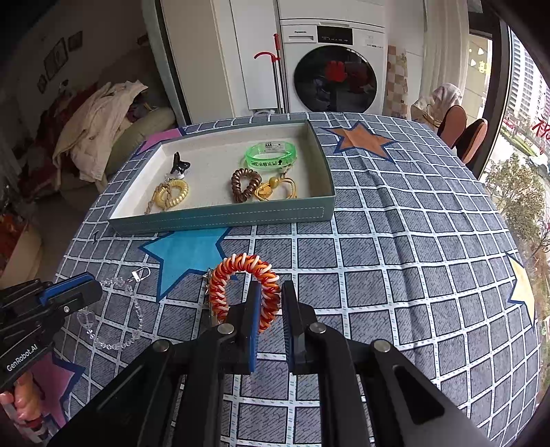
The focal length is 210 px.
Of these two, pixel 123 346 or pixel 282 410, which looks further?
pixel 123 346

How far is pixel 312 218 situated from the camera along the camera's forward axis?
223 mm

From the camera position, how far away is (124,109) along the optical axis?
792mm

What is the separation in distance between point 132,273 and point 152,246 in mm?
44

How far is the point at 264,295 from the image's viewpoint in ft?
0.398

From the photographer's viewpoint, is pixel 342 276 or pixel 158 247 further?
pixel 158 247

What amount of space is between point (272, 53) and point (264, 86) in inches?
11.38

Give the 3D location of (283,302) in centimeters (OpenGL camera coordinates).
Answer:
(0.7, -3.5, -10.7)

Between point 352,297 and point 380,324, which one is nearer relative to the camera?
point 380,324

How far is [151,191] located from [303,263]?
270 mm

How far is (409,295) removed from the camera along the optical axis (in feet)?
0.527

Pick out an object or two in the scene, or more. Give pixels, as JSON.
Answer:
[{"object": "orange-and-white coil hair tie", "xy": [237, 285]}, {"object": "bracelet", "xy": [113, 313]}]

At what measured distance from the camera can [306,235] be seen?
0.713 feet

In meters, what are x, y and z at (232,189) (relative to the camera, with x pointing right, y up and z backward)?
(-0.047, 0.057, -0.261)

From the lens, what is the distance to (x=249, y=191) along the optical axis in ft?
0.785

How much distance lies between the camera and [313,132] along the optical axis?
0.298 m

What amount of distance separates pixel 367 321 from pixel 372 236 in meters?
0.093

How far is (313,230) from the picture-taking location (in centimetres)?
22.1
